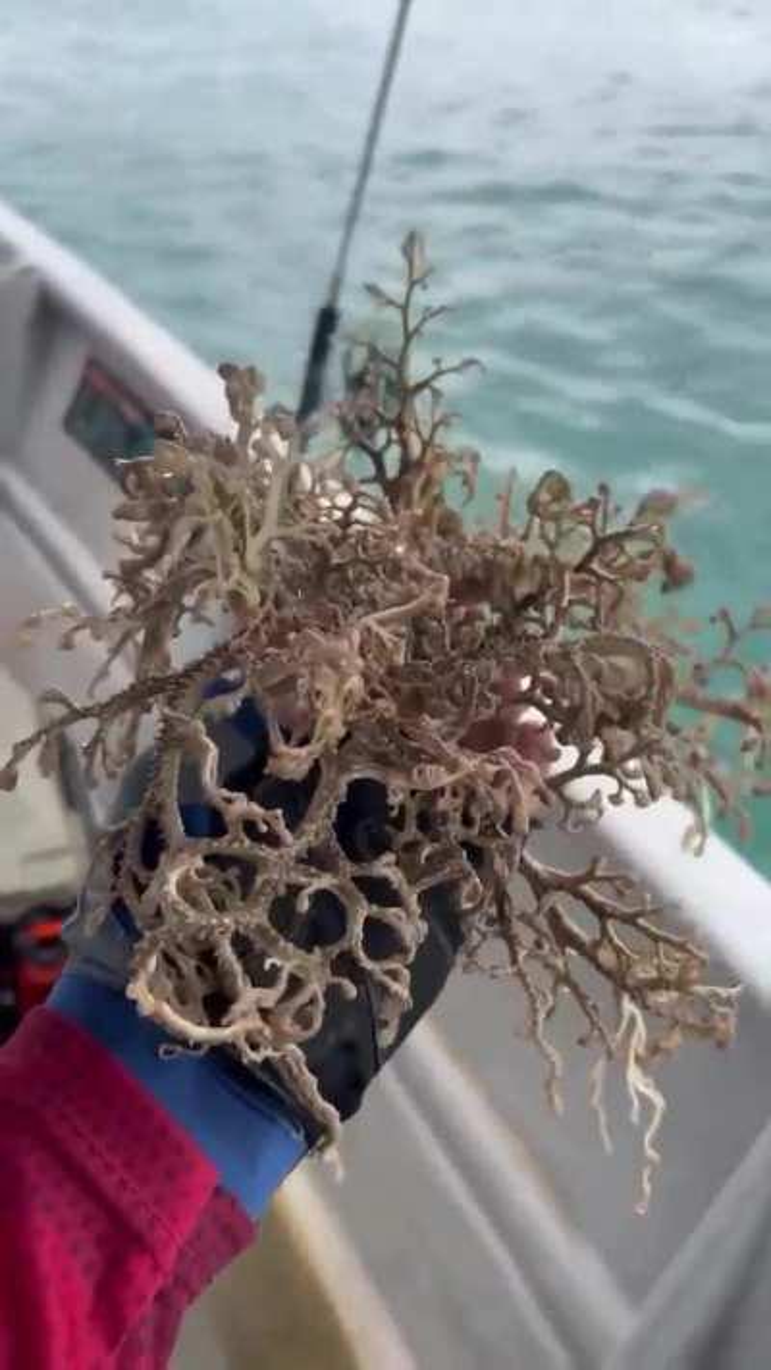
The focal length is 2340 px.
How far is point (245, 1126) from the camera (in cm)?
65.9
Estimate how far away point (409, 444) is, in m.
0.666
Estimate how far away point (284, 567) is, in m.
0.627
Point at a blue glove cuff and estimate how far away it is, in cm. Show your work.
Pixel: (193, 1093)
Endpoints: (62, 975), (286, 1176)
Size in pixels = √((286 − 62)² + (1176 − 975)²) = 301 px
Real size ≈ 8.5 cm
Depth = focal length × real size ÷ size in pixels = 2340 × 8.5 ÷ 301 = 66.1 cm
